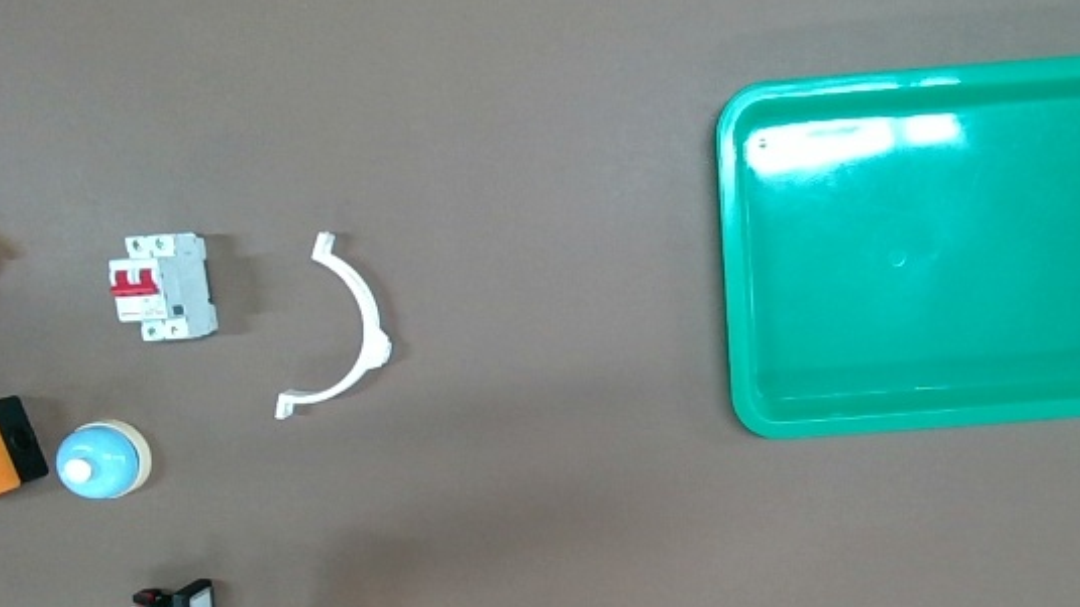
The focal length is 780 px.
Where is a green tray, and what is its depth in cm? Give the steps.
Position in the image: (953, 390)
Edge pixels: (942, 69), (968, 425)
Size in pixels = √((968 - 942)² + (425 - 69)²) = 357 px
Real size ≈ 26.5 cm
Depth = focal length · real size / size in pixels = 780 · 26.5 / 357 = 57.9 cm
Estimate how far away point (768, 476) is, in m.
0.640
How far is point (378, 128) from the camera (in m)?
0.592
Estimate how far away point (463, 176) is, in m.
0.598
